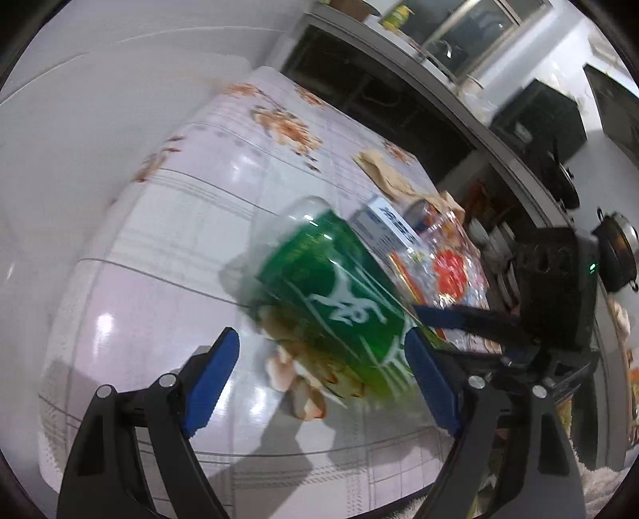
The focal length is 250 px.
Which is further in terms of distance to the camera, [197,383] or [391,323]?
[391,323]

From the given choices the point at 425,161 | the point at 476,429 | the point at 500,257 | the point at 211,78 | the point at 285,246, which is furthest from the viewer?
the point at 425,161

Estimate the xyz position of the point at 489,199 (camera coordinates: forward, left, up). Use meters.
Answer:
(1.024, -0.884, 0.367)

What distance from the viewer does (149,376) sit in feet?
0.338

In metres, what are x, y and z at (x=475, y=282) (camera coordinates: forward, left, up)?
(0.276, -0.204, -0.017)

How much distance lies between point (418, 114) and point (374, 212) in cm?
136.0

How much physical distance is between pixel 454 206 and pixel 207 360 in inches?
18.48

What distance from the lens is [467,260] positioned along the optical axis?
0.917 ft

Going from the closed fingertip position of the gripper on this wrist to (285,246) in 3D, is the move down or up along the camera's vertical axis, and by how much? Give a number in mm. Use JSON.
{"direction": "up", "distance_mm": 48}

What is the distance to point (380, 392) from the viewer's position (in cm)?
16.6

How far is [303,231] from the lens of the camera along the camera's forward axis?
0.140 meters

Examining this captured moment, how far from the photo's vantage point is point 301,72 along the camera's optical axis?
1.119 metres

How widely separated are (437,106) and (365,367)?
126.2 centimetres

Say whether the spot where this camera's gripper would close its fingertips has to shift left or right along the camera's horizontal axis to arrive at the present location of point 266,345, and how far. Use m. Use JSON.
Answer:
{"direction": "left", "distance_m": 0.036}

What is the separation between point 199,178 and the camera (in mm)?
190

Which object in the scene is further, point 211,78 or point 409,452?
point 211,78

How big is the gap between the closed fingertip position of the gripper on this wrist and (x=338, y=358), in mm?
64

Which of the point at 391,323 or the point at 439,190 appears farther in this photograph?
the point at 439,190

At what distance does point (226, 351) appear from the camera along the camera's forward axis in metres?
0.098

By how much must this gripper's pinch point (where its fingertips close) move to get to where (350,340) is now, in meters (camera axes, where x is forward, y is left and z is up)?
(0.019, -0.019, -0.009)

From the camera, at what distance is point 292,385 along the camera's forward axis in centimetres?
15.1

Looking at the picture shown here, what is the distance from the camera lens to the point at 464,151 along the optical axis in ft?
3.657

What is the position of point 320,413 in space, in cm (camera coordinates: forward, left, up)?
(15.0, 0.0, -10.0)

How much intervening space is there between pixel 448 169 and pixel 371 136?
0.826 m

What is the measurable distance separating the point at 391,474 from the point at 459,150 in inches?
61.44

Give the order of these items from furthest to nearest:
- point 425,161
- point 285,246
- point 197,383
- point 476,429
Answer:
point 425,161 > point 285,246 > point 197,383 > point 476,429

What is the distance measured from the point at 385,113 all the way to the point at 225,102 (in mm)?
1273
